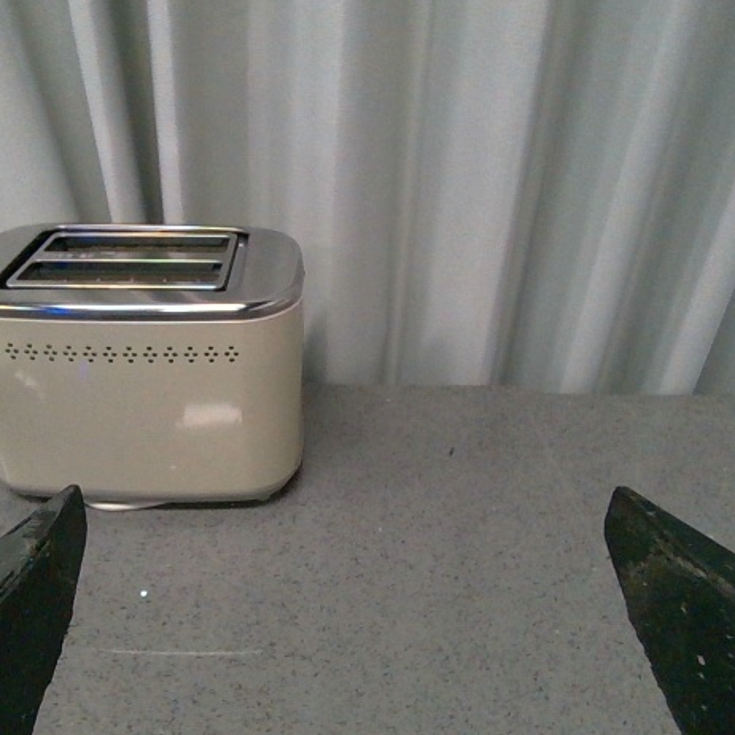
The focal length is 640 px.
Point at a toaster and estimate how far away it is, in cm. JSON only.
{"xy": [129, 371], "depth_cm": 42.4}
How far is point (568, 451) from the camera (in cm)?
56.2
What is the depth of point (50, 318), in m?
0.406
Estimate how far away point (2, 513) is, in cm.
49.7
